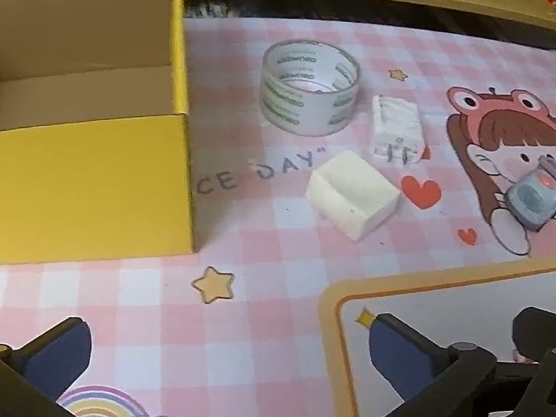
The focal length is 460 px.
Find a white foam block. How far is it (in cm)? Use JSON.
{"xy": [346, 189], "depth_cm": 29.4}
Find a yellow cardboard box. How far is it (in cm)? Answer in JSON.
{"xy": [46, 150], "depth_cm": 20.4}
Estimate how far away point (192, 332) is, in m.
0.259
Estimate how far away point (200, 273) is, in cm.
28.4
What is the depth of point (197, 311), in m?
0.268
